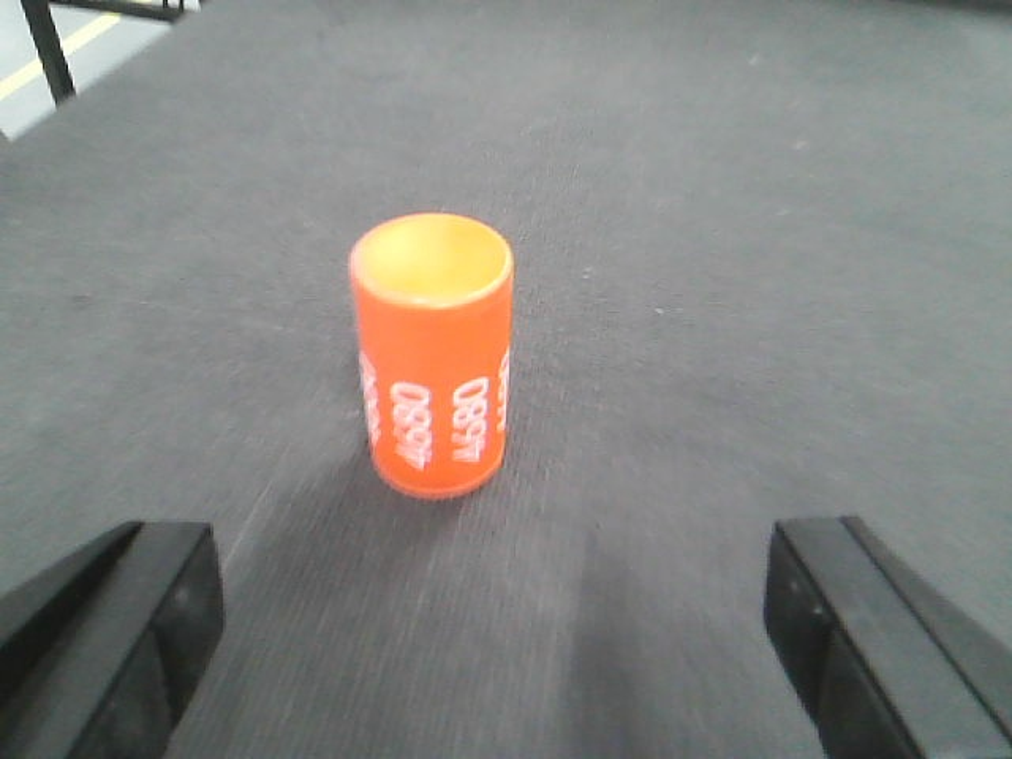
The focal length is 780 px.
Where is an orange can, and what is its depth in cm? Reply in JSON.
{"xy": [430, 272], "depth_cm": 19.9}
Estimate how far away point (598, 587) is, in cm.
22.4
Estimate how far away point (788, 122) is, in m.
0.446
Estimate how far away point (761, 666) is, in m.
0.210
